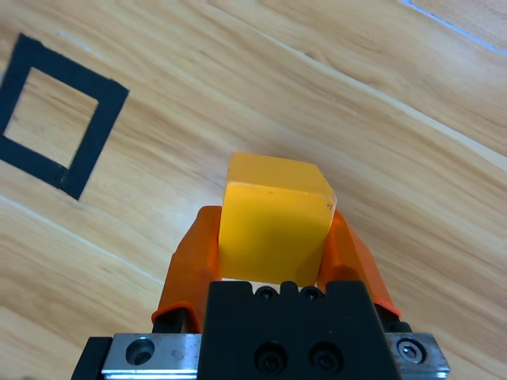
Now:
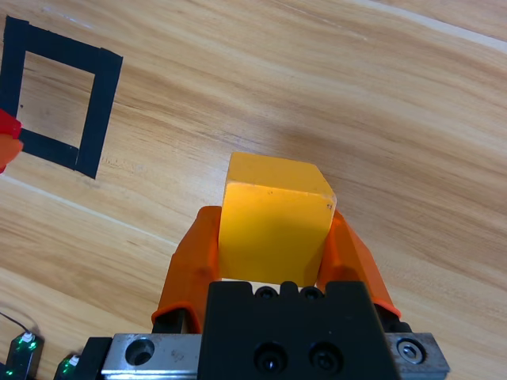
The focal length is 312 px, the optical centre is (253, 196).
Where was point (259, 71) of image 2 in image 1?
[257, 125]
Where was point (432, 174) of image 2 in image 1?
[399, 239]
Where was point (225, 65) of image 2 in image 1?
[226, 114]
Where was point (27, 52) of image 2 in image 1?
[32, 69]
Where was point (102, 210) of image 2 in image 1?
[80, 232]
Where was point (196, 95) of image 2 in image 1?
[194, 136]
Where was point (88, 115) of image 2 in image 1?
[83, 138]
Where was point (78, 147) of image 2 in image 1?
[66, 167]
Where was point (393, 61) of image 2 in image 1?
[375, 136]
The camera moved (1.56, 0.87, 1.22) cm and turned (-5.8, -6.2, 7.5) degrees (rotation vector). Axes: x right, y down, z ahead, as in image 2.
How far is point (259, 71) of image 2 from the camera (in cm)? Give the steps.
Match in image 1: (257, 125)
Lens distortion: small
Without the rotation = (257, 125) rotated by (5.8, 6.2, -7.5) degrees = (280, 88)
Parallax in x = 280 − 259 = 21 px
Pixels from centre = 280 − 253 = 27 px
Depth = (focal length × move right − pixels from centre × move ahead) / parallax = (312 × 1.56 − 27 × 1.22) / 21 = (486.72 − 32.94) / 21 = 453.78 / 21 = 21.6 cm
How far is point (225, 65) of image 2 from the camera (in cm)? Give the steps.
Match in image 1: (226, 114)
Lens distortion: small
Without the rotation = (226, 114) rotated by (5.8, 6.2, -7.5) degrees = (247, 82)
Parallax in x = 247 − 225 = 22 px
Pixels from centre = 247 − 253 = -6 px
Depth = (focal length × move right − pixels from centre × move ahead) / parallax = (312 × 1.56 − (-6) × 1.22) / 22 = (486.72 − (-7.32)) / 22 = 494.04 / 22 = 22.5 cm
